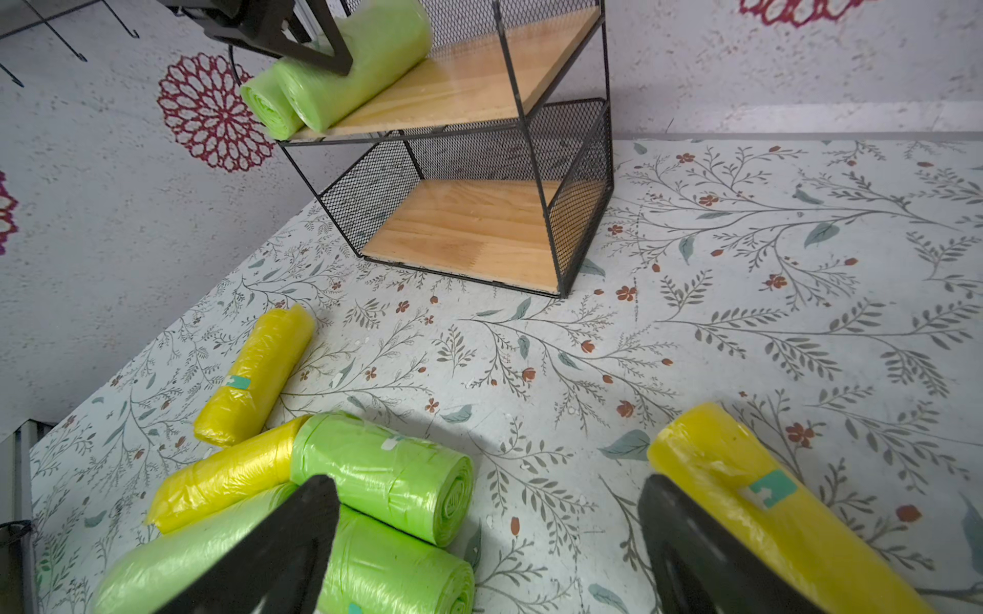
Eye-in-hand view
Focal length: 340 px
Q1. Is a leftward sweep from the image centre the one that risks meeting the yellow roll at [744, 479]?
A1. no

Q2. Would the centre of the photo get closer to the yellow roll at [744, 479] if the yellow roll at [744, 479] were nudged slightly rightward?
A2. no

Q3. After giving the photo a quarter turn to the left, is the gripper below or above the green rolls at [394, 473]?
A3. above

